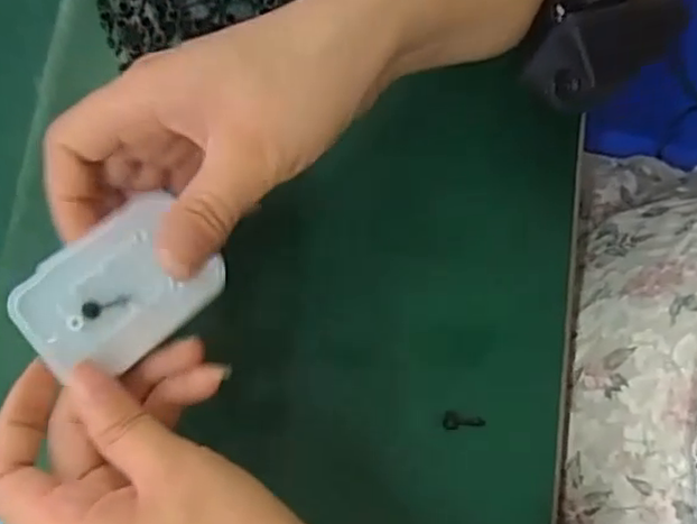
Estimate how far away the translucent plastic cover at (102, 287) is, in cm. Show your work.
Endpoints: (59, 381), (220, 255)
Real size ≈ 7.1 cm
Size in pixels = √((220 − 59)² + (381 − 255)²) = 204 px
Focal length ≈ 710 px
Depth = focal length × real size / size in pixels = 710 × 7.1 / 204 = 24.7 cm
